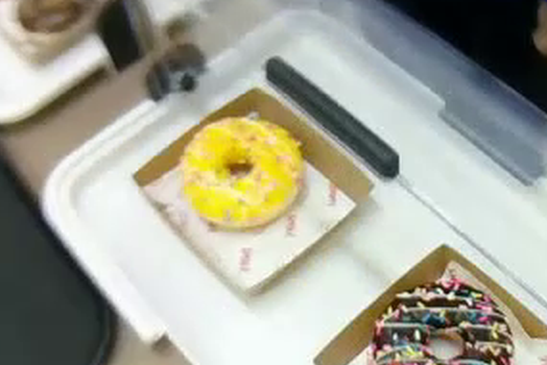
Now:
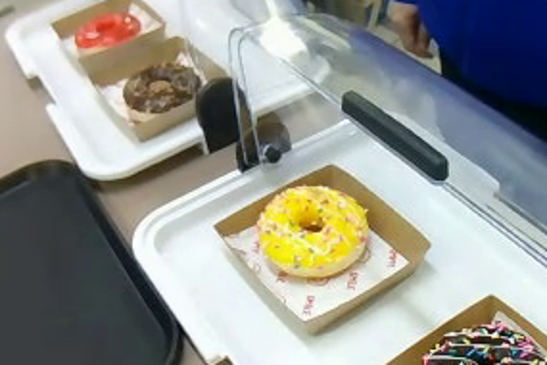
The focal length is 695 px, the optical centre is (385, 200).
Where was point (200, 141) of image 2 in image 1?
[105, 63]
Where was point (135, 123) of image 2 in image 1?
[31, 46]
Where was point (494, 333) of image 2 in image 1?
[450, 293]
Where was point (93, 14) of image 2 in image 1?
out of view
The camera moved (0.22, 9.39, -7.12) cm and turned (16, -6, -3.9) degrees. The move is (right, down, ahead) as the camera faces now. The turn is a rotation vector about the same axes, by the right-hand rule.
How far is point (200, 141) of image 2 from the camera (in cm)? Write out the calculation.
Same point in image 1: (105, 63)
Lens distortion: too large to triangulate
Estimated depth ≈ 71.1 cm
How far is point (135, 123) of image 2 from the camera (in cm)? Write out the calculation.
Same point in image 1: (31, 46)
Lens distortion: too large to triangulate
Estimated depth ≈ 73.3 cm
